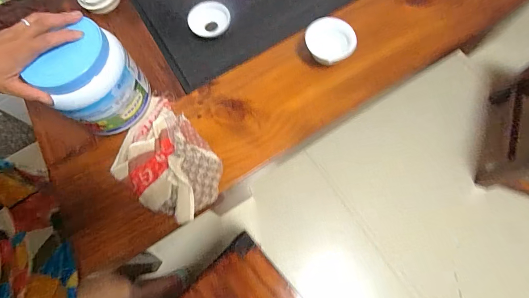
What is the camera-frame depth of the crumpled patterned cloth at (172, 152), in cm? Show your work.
Edge pixels: (130, 128), (210, 205)
True span across the view ≈ 18.4 cm
Apparent span = √((210 − 130)² + (205 − 128)²) = 111 px
Focal length ≈ 310 px
Depth = focal length × true span / apparent span = 310 × 18.4 / 111 = 51.4 cm
